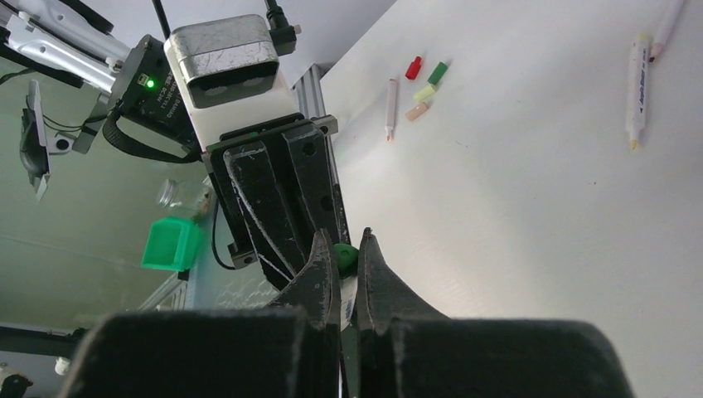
Looking at the image, is the pen near (640, 45) situated on the gripper's left or right? Hmm, right.
